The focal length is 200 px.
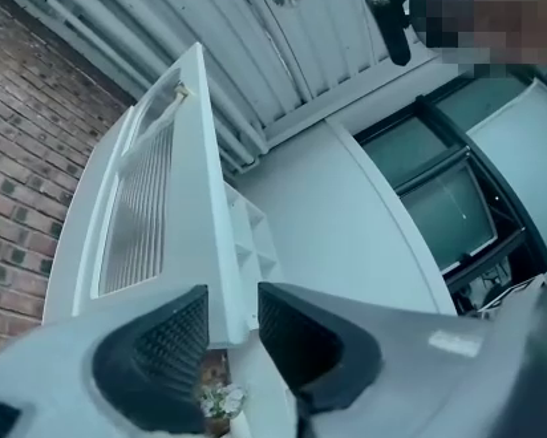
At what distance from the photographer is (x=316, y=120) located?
5.720 feet

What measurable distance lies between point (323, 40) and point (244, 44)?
2.137 feet

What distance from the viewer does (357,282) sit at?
1.248 m

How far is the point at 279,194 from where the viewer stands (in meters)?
1.694

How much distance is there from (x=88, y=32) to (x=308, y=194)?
1.785 metres

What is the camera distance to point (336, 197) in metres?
1.495

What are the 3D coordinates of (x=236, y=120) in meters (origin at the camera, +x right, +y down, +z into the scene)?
(-0.235, -0.691, 1.273)

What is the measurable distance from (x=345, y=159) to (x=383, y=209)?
1.594ft

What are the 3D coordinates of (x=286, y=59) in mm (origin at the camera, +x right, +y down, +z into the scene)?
(163, -1266, 1332)

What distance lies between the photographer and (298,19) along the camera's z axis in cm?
107.1

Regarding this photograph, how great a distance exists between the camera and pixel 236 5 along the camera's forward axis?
0.885 metres

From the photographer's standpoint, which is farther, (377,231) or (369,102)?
(369,102)

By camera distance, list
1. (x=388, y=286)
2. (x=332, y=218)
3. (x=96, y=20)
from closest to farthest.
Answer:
1. (x=96, y=20)
2. (x=388, y=286)
3. (x=332, y=218)

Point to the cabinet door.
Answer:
(154, 211)

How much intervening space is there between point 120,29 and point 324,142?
167.9 cm

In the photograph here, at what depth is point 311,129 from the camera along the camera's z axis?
71.01 inches

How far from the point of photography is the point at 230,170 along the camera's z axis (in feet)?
6.016

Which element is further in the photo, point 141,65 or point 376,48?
point 376,48
